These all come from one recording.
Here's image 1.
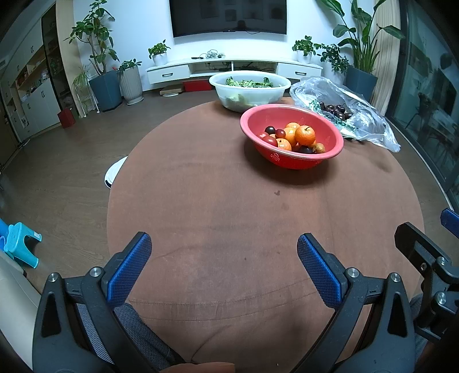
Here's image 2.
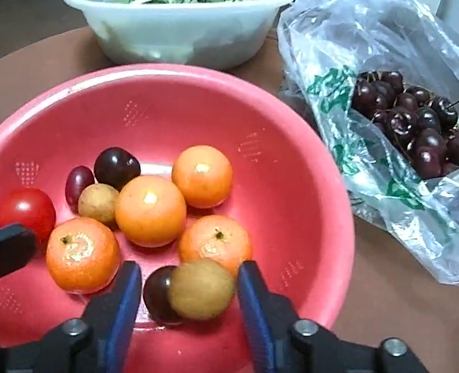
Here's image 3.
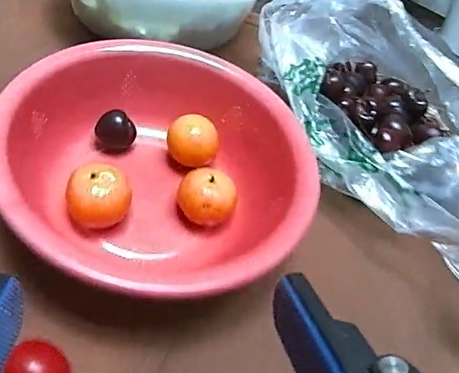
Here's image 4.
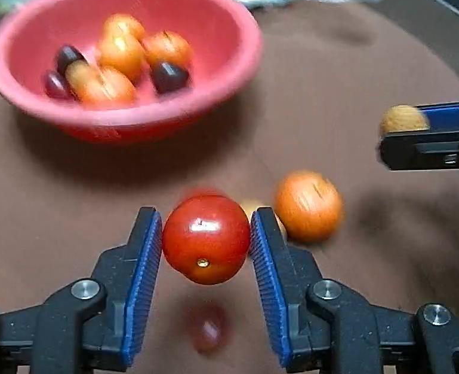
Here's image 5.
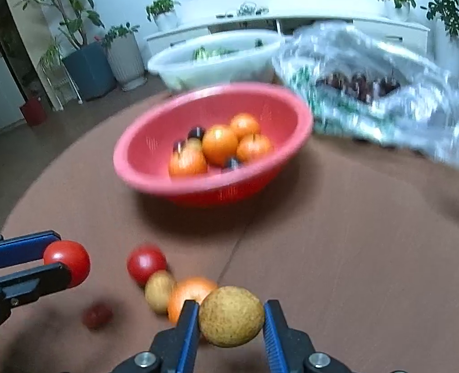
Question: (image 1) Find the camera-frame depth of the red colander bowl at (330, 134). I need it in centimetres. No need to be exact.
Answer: Depth: 29cm.

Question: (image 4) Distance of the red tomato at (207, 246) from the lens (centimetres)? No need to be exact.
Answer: Looks like 12cm.

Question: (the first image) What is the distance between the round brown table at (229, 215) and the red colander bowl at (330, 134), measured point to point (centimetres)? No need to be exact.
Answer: Straight line: 25cm.

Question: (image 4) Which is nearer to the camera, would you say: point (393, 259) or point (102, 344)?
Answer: That would be point (102, 344).

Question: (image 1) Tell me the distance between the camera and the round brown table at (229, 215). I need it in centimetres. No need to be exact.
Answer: About 24cm from the camera.

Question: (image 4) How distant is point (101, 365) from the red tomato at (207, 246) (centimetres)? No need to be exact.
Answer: The distance is about 5cm.

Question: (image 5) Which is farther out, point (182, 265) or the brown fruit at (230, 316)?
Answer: Point (182, 265) is further.

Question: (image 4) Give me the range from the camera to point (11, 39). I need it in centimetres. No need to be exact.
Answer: Point (11, 39) sits about 22cm away.

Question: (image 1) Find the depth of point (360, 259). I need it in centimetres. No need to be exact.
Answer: Roughly 17cm from the viewpoint.

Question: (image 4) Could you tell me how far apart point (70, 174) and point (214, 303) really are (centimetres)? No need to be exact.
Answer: ~12cm

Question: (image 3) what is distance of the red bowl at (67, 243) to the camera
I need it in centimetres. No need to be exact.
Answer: The camera is 18cm from the red bowl at (67, 243).

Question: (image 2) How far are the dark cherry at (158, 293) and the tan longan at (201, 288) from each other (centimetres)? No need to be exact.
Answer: roughly 3cm

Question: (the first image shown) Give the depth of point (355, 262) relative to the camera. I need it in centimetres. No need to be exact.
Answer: Looks like 17cm.

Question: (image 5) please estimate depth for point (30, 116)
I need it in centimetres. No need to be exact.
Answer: Close to 245cm.

